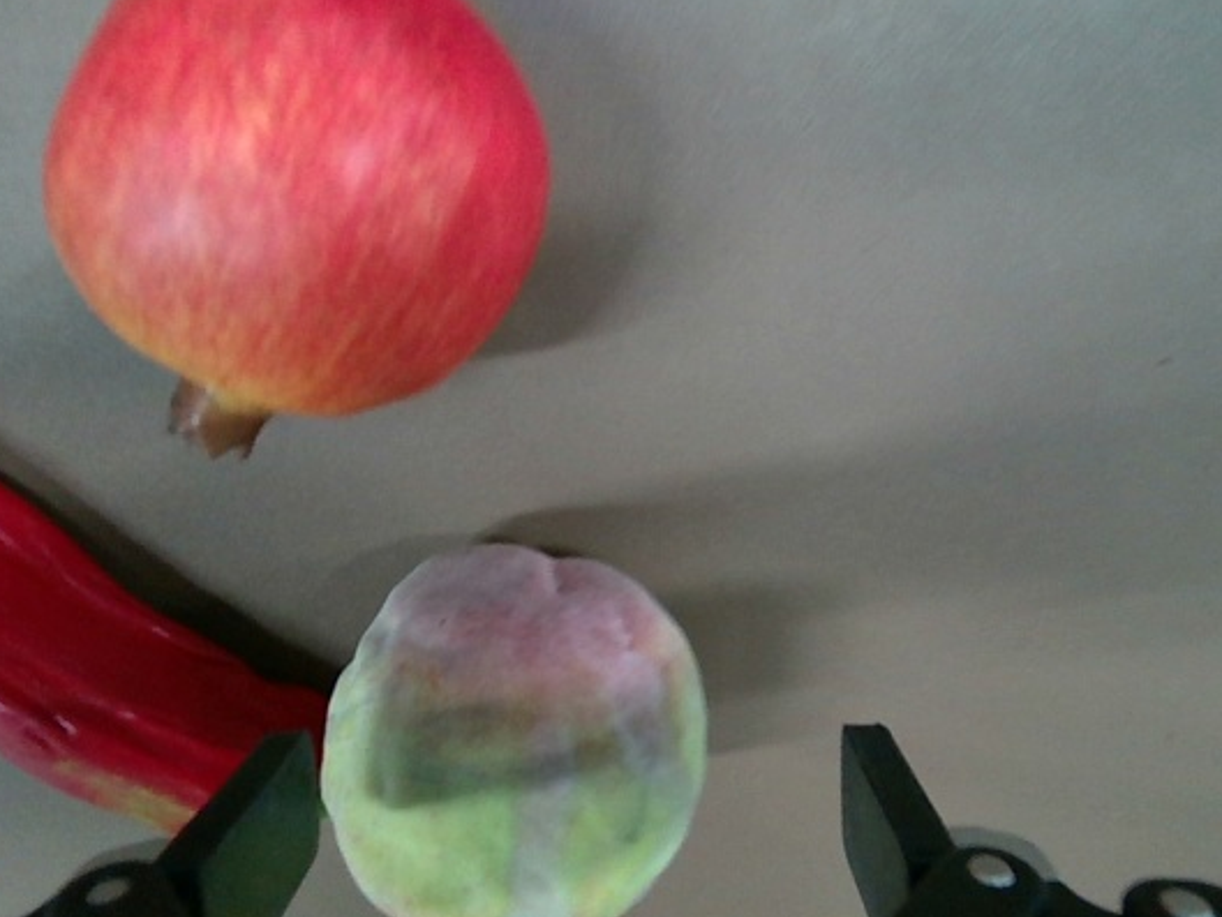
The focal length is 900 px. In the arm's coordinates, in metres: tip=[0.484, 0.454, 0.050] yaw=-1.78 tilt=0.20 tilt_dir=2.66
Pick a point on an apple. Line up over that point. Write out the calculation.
Apple: at (511, 737)
Spot straight below the gripper: (579, 744)
Offset right in the image ≈ -0.011 m
Offset up in the image ≈ 0.011 m
Image right, in the arm's axes = (cos(yaw), sin(yaw)) = (cos(-1.78), sin(-1.78)) = (-0.208, -0.978)
Image up, in the arm's axes = (-sin(yaw), cos(yaw)) = (0.978, -0.208)
Move = offset right × image right + offset up × image up = -0.011 × (-0.208, -0.978) + 0.011 × (0.978, -0.208) = (0.013, 0.008) m
Goal = tip + move = (0.484, 0.454) + (0.013, 0.008) = (0.497, 0.462) m
Length of the move = √(0.013² + 0.008²) = 0.015 m
Lined up before the move (within 0.02 m)? 0.015 < 0.02, so yes
